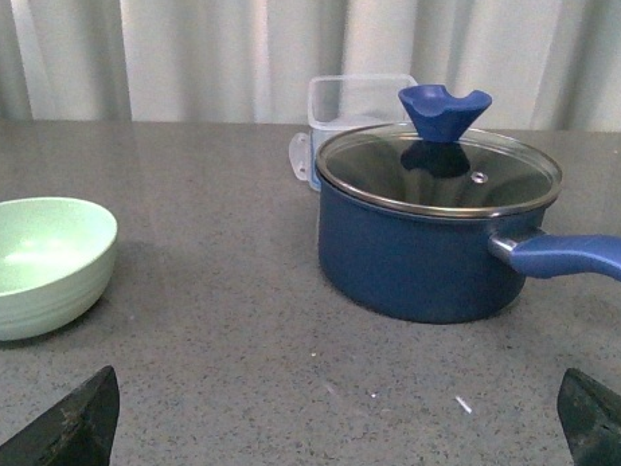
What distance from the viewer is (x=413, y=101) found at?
14.67 inches

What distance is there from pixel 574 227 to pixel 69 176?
52.9 centimetres

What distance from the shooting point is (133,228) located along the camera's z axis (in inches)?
19.10

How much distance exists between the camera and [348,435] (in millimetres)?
281

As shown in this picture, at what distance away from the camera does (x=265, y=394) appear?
30.6cm

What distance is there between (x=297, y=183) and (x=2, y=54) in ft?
1.67

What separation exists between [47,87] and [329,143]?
0.55 m

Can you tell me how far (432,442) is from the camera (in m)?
0.28

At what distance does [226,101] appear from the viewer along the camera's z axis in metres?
0.78

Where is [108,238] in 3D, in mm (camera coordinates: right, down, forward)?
(-143, 4, 373)

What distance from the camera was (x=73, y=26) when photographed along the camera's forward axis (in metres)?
0.73

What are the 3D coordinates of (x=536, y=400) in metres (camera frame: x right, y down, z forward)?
(0.131, 0.097, 0.309)

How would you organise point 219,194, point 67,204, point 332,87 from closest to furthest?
point 67,204, point 219,194, point 332,87

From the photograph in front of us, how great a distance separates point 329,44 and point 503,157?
41.2 cm

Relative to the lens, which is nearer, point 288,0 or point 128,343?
point 128,343

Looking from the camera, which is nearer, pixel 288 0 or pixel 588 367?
pixel 588 367

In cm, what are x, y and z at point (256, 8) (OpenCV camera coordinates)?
(-7.1, -29.0, 70.4)

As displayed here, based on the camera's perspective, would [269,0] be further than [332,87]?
No

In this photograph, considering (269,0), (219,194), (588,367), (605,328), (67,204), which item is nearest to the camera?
(588,367)

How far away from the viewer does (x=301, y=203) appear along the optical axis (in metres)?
0.54

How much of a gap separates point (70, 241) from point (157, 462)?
21.3 centimetres

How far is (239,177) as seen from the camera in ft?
1.97

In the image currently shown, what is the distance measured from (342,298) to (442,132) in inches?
5.36
